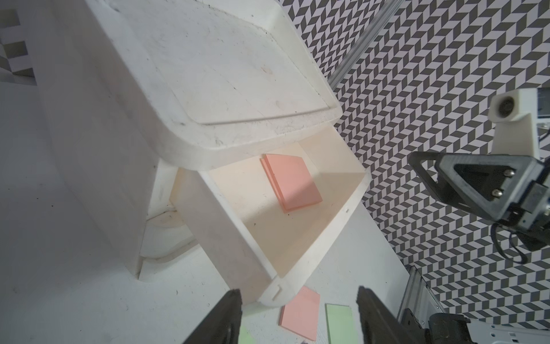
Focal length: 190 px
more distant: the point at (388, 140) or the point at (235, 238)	The point at (388, 140).
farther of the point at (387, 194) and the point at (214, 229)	The point at (387, 194).
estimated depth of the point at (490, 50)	20.1 inches.
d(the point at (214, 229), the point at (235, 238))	0.9 inches.
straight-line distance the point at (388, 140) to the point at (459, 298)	22.4 inches.
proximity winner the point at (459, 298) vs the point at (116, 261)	The point at (116, 261).
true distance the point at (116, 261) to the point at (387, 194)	30.6 inches.
